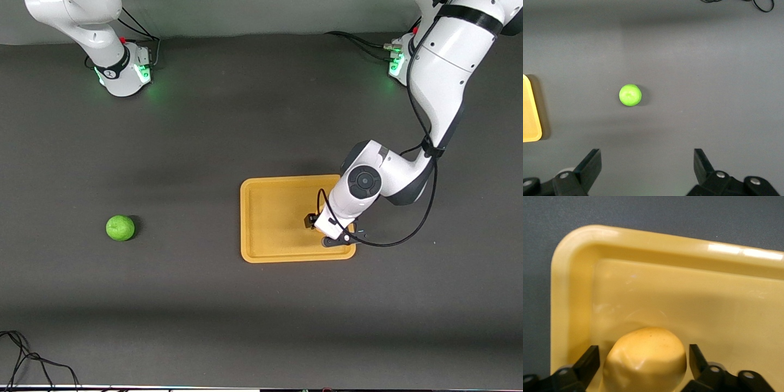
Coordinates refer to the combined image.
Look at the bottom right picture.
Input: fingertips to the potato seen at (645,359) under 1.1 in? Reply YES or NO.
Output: NO.
